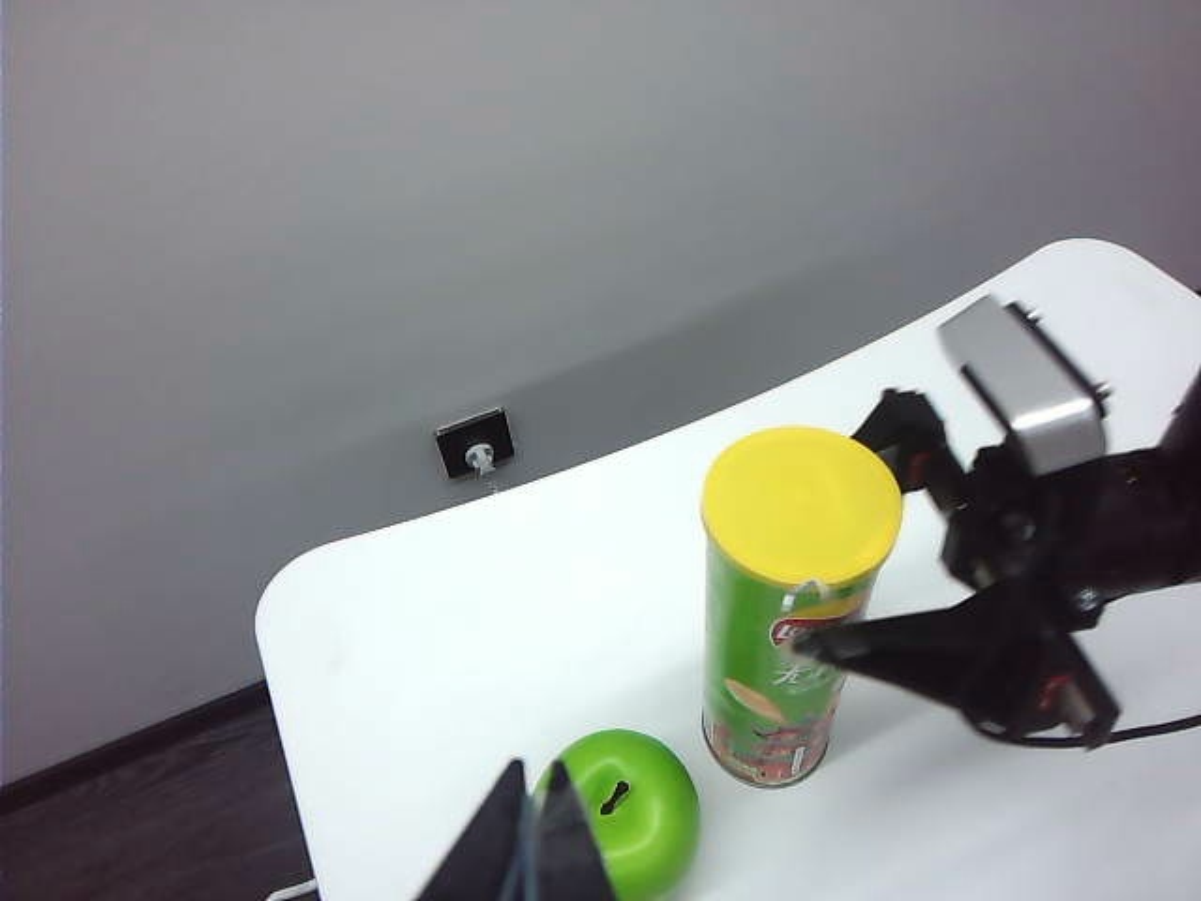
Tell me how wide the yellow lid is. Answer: 7.0 cm
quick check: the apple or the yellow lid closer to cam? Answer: the yellow lid
